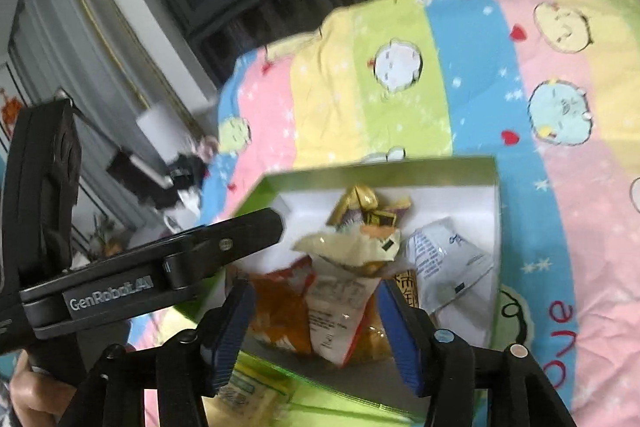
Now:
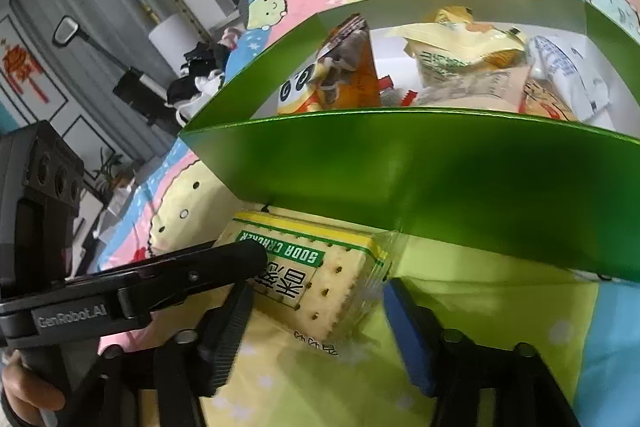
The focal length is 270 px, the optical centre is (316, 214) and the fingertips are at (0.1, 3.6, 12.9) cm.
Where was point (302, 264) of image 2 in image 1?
[244, 390]
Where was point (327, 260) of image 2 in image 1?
[256, 392]
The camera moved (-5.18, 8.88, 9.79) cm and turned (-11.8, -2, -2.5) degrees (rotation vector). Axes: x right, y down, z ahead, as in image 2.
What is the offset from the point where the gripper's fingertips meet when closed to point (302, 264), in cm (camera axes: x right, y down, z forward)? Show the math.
Match in image 1: (244, 390)
Lens distortion: too large to triangulate
Depth ≈ 12.4 cm
Right of the camera = (x − centre x) × depth ÷ focal length = (302 − 316) × 12.4 ÷ 270 = -0.6 cm
Down from the camera = (y − centre y) × depth ÷ focal length = (264 − 214) × 12.4 ÷ 270 = 2.3 cm
Offset = (right, down, depth) − fingertips = (-0.6, 2.3, 12.4) − (0.1, 3.6, 12.9) = (-0.7, -1.3, -0.5) cm
Is that point where the fingertips would close? maybe
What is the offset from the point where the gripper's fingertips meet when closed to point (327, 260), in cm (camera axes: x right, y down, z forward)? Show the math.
Match in image 1: (256, 392)
Lens distortion: too large to triangulate
Depth ≈ 12.0 cm
Right of the camera = (x − centre x) × depth ÷ focal length = (327 − 316) × 12.0 ÷ 270 = 0.5 cm
Down from the camera = (y − centre y) × depth ÷ focal length = (260 − 214) × 12.0 ÷ 270 = 2.0 cm
Offset = (right, down, depth) − fingertips = (0.5, 2.0, 12.0) − (0.1, 3.6, 12.9) = (0.4, -1.6, -0.9) cm
Is that point where the fingertips would close? maybe
